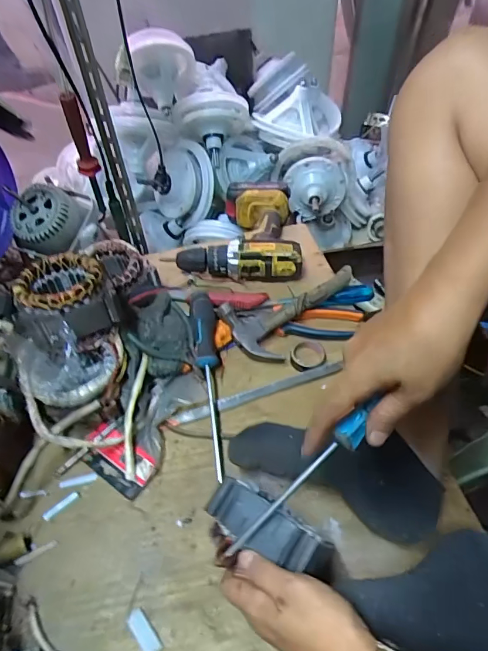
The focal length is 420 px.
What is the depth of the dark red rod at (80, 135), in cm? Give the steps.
Edges: (63, 92), (92, 177)
Actual size ~ 11.6 cm
Size in pixels = sqrt((92 - 63)**2 + (177 - 92)**2) = 90 px
Distance = focal length * actual size / size in pixels = 420 * 11.6 / 90 = 54.1 cm
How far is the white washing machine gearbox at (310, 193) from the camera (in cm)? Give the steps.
Edges: (314, 156), (314, 220)
Actual size ~ 12.7 cm
Size in pixels = 220 - 156 = 64 px
Distance = focal length * actual size / size in pixels = 420 * 12.7 / 64 = 83.3 cm
